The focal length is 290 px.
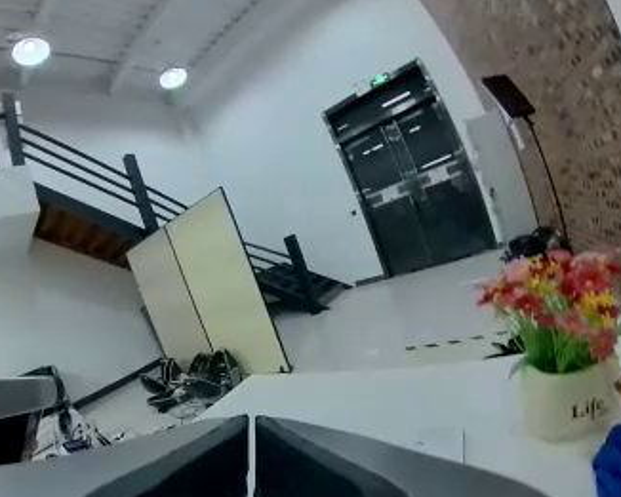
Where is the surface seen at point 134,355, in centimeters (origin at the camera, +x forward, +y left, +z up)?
(386.4, 282.1, -171.7)

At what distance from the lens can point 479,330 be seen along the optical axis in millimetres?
2187

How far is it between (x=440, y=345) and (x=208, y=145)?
6.25m

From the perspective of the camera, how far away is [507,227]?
3.57 metres

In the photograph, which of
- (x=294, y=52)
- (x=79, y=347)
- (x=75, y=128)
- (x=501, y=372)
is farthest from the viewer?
(x=294, y=52)

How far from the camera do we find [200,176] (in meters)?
6.20

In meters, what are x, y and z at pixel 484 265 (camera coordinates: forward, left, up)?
(3.899, -2.477, -0.198)

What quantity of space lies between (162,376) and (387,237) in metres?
4.28

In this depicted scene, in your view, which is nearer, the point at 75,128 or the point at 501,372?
the point at 501,372

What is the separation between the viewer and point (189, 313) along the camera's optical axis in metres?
2.86

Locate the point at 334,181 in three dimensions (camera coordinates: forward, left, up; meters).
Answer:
(5.403, -0.457, 1.242)

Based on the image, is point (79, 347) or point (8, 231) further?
point (79, 347)

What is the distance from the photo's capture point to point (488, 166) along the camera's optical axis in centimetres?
357.4

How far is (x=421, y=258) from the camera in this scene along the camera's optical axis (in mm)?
5058

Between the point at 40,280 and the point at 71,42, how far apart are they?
4267 mm

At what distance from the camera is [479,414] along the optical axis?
0.33m

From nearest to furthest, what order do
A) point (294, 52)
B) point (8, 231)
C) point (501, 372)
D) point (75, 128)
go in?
point (501, 372) → point (8, 231) → point (75, 128) → point (294, 52)

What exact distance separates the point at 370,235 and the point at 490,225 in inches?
79.68

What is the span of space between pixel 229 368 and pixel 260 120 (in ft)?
16.49

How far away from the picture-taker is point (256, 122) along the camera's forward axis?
18.945ft

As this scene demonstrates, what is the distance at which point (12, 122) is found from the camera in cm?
224.5

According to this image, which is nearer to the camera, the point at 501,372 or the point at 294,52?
the point at 501,372

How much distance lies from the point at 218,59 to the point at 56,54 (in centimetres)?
340.8
